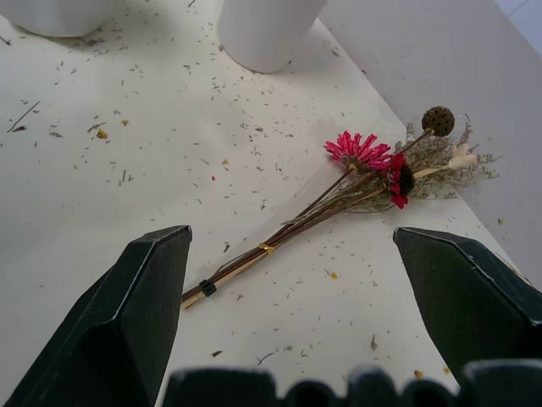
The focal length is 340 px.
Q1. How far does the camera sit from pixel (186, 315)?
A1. 22.3 centimeters.

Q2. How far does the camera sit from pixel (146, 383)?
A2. 6.7 centimeters.

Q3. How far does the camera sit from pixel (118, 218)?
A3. 22.6 centimeters.

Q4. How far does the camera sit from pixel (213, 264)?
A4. 24.3 centimeters.

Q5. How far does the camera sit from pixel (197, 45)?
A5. 30.7 centimeters.

